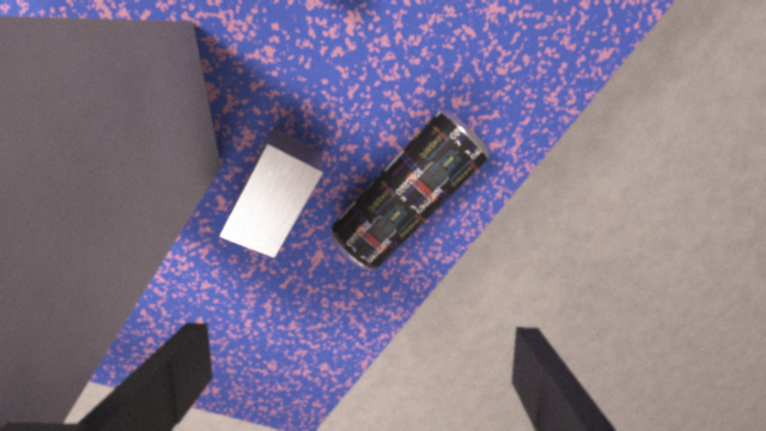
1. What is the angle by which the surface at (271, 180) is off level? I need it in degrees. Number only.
0
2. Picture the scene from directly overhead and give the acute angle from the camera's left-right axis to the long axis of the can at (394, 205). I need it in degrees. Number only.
46
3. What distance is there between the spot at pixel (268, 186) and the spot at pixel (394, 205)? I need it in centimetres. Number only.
9.0
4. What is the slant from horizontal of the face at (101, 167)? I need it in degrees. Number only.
90
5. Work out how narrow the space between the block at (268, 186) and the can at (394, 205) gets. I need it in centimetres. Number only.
3.3
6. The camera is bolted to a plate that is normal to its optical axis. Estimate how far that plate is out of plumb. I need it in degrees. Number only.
62
